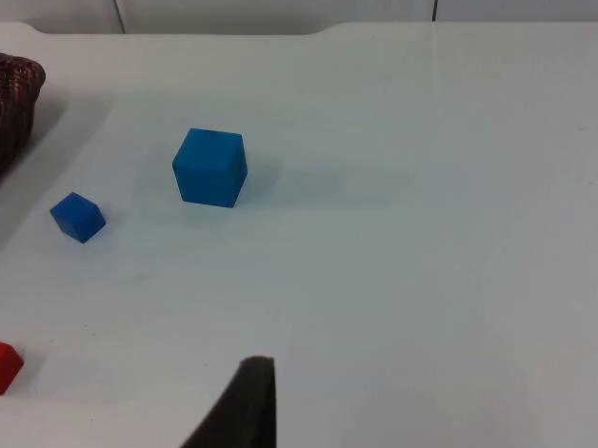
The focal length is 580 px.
**Does the big blue block at [210, 166] sit beyond the 10 inches mark from the camera?**
yes

**Is the camera closer to point [138, 106] than to point [410, 397]?**
no

**What distance separates point [552, 331] from the camera? [inches] Just the number.**
17.1

**Can you estimate how far point [288, 65] is from point [410, 397]? [inches] Just the number.**
16.7

